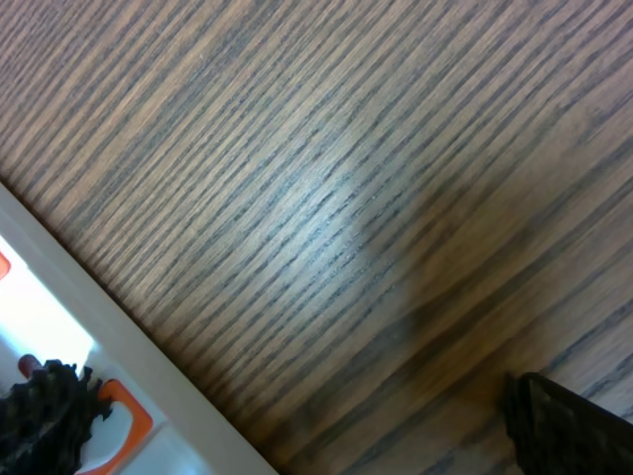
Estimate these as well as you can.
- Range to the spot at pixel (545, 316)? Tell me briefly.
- The spot at pixel (545, 316) lies at roughly 10.1 centimetres from the camera.
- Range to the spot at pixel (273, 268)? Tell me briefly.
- The spot at pixel (273, 268) lies at roughly 11.5 centimetres from the camera.
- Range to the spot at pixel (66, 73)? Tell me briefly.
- The spot at pixel (66, 73) lies at roughly 12.8 centimetres from the camera.
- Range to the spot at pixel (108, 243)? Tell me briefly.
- The spot at pixel (108, 243) lies at roughly 12.6 centimetres from the camera.
